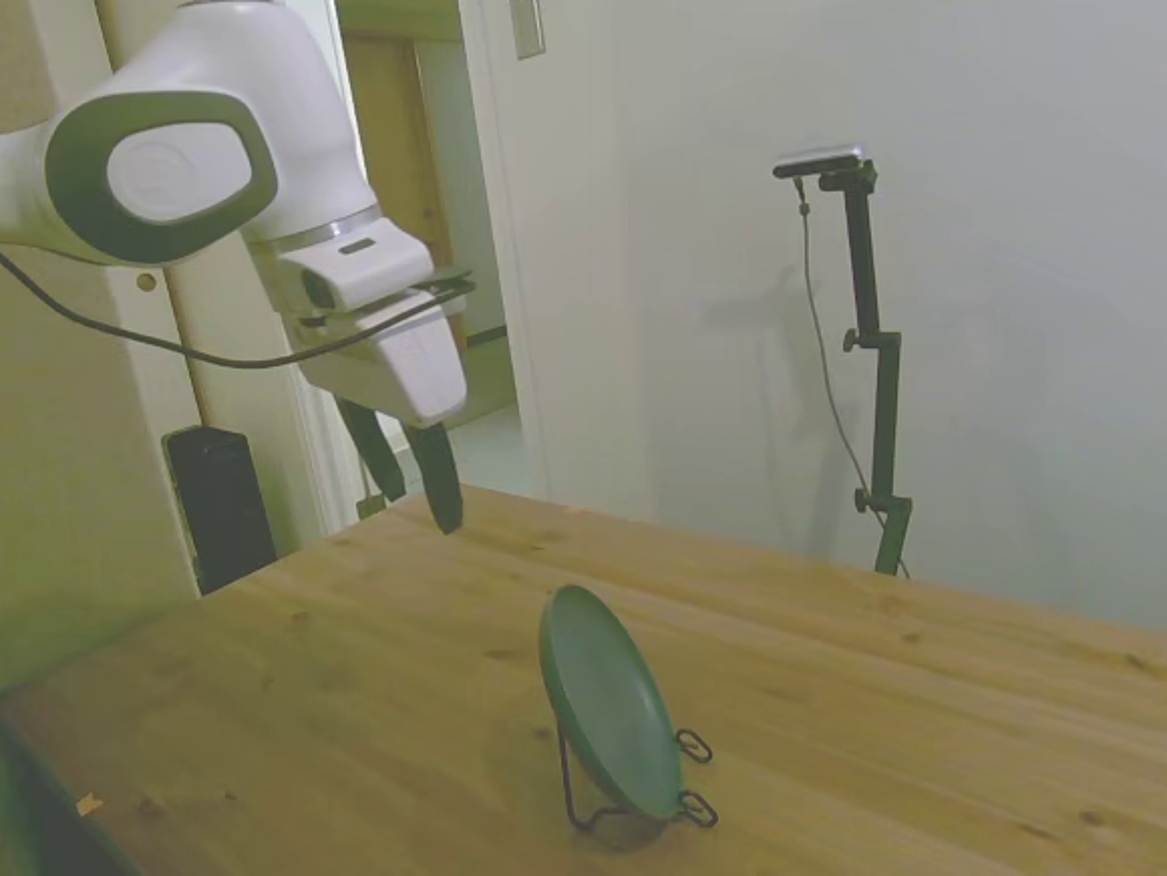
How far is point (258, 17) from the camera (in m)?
0.44
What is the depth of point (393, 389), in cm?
48.2
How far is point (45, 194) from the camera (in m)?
0.42
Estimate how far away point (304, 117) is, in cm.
45.2
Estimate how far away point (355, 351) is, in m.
0.51
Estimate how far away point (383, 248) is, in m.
0.47
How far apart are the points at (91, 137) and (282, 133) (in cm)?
9.7
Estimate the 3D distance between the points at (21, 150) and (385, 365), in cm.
24.5
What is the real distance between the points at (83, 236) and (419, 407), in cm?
19.5
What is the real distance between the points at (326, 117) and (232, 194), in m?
0.08
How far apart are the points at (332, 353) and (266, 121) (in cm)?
16.1
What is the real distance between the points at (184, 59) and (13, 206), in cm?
14.7
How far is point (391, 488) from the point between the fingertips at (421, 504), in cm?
4.0
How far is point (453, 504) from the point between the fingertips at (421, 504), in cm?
5.2
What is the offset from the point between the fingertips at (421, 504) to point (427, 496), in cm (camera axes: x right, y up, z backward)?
1.3, 1.3, 5.1
